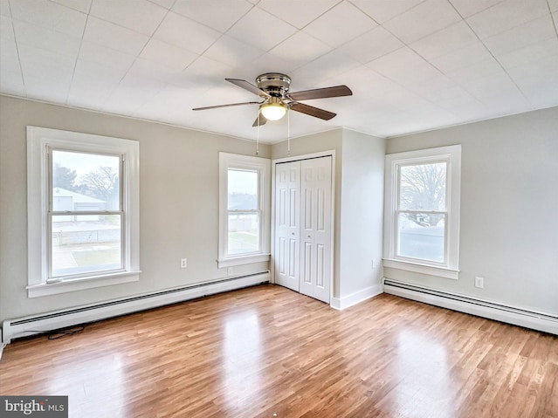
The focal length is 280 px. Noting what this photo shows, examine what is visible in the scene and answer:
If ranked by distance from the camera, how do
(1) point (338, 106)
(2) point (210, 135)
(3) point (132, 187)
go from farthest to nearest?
(2) point (210, 135)
(3) point (132, 187)
(1) point (338, 106)

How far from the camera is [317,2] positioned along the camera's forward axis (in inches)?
55.7

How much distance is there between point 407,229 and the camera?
425 centimetres

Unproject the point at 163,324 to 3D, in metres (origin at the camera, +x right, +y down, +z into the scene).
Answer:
(-1.34, 1.34, 3.24)

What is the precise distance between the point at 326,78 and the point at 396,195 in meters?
2.70

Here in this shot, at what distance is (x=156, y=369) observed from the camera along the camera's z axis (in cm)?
236

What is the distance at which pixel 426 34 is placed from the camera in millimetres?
1677

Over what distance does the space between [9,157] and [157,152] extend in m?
1.43

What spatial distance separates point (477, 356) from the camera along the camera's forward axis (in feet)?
8.55

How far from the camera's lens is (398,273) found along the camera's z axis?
170 inches

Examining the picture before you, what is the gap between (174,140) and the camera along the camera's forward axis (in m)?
3.82

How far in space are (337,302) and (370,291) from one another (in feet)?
2.54

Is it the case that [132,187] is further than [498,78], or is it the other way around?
[132,187]

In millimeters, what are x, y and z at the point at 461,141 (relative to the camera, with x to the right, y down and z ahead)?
(2374, -875, 3625)

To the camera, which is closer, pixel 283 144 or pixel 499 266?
pixel 499 266

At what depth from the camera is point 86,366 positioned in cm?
239

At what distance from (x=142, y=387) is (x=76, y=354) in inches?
36.7

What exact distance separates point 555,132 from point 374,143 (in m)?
1.97

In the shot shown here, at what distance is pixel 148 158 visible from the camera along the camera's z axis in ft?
11.8

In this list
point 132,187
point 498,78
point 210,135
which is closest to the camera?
point 498,78

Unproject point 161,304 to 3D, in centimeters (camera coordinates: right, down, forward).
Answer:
(-158, 128, 375)

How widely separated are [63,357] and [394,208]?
4383 millimetres
